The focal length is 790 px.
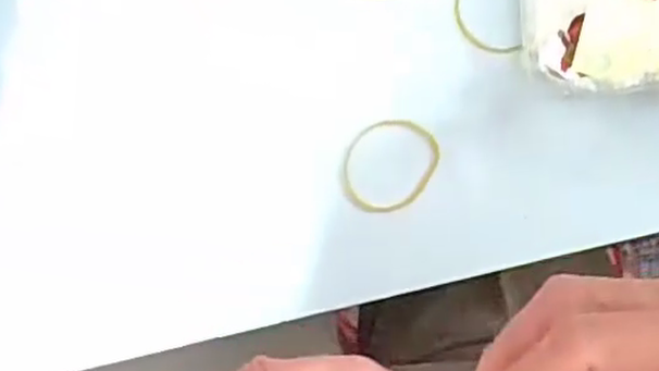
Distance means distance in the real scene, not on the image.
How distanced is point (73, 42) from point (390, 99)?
0.502 ft

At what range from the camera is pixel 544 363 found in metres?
0.23

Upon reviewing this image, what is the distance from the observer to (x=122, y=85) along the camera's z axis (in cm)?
38.7

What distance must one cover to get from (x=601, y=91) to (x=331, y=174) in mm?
130

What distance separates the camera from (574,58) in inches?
14.13

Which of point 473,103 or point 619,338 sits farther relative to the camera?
point 473,103

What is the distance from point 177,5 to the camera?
384 mm

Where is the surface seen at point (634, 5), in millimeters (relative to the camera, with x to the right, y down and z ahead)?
(139, -82, 353)

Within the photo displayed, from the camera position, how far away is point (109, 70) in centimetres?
38.5

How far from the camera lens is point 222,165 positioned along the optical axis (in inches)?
15.18

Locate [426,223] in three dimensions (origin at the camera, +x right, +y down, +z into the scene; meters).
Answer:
(0.047, 0.018, 0.380)

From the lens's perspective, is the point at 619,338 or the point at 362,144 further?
the point at 362,144

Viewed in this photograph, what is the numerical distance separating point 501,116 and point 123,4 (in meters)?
0.19

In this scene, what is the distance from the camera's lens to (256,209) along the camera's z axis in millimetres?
383

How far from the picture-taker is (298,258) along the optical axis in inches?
14.91

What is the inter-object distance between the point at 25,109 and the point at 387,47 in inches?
6.85

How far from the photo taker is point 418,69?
381 mm

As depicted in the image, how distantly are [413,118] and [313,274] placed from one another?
0.09 metres

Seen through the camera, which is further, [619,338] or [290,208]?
[290,208]

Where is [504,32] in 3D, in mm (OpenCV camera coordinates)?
(83, -73, 372)
